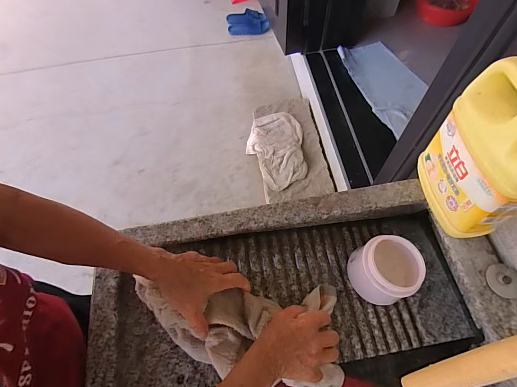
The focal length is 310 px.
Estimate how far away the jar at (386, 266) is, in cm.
50.1
